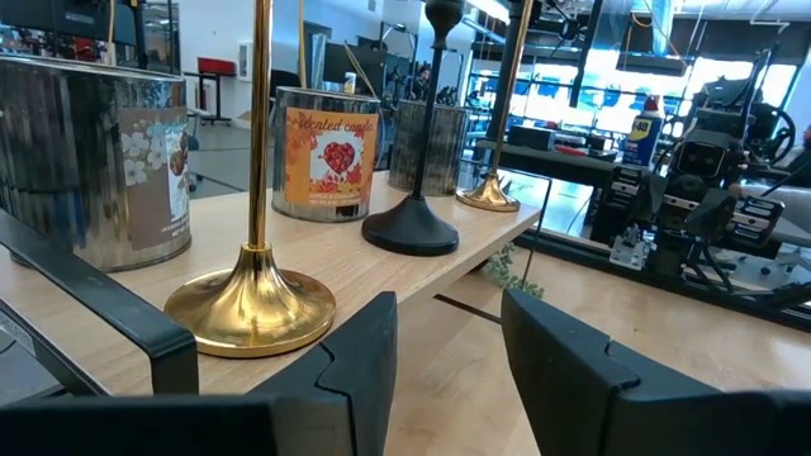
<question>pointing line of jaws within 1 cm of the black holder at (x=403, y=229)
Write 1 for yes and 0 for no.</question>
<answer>0</answer>
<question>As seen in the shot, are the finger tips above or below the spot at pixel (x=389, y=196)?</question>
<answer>below</answer>
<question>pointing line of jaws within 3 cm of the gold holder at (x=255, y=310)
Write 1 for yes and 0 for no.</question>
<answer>0</answer>
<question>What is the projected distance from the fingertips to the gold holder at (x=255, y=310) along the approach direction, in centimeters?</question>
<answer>3.2</answer>
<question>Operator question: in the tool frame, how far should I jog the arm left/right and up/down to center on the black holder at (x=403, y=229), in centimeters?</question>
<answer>left: 1.4 and down: 3.4</answer>
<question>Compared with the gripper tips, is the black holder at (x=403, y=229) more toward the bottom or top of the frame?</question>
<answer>top</answer>
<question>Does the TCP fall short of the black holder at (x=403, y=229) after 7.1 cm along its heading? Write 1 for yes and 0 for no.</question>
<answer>1</answer>
